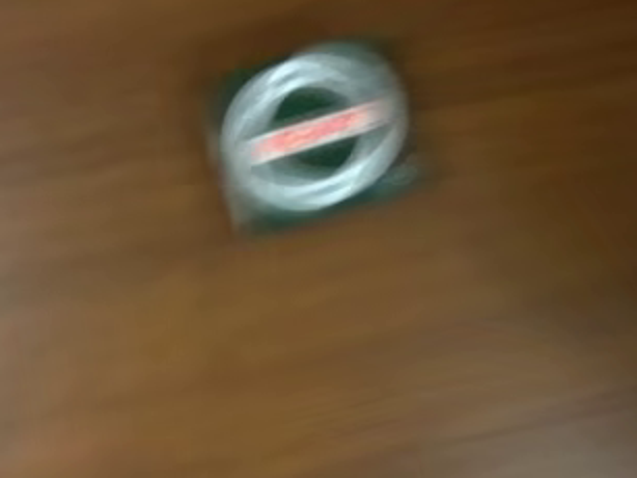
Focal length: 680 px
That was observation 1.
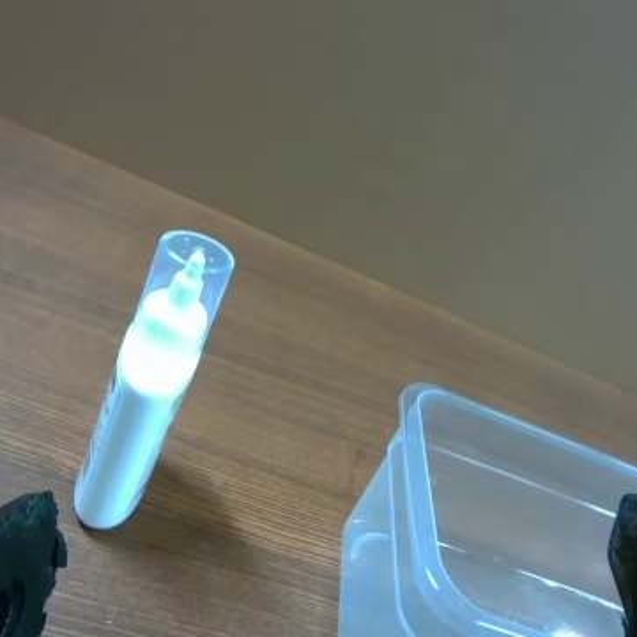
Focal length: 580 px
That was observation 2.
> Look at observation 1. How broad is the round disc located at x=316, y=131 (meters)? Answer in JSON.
{"answer_m": 0.057}
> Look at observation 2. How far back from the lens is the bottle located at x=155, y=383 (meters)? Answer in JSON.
{"answer_m": 0.216}
